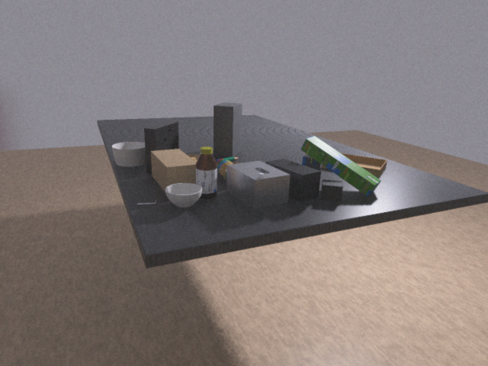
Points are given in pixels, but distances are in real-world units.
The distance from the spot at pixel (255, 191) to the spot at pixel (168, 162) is 0.26 m.
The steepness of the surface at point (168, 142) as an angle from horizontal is 88°.
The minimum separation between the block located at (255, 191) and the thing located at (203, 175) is 0.04 m.
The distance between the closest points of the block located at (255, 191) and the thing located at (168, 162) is 0.08 m.
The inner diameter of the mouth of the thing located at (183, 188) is 0.09 m.
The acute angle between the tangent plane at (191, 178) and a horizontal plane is 90°.
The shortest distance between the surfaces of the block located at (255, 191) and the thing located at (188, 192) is 0.10 m.
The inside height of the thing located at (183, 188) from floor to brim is 0.04 m.
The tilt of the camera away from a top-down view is 71°.
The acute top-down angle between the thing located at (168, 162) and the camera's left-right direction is 64°.
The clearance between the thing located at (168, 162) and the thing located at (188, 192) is 0.03 m.
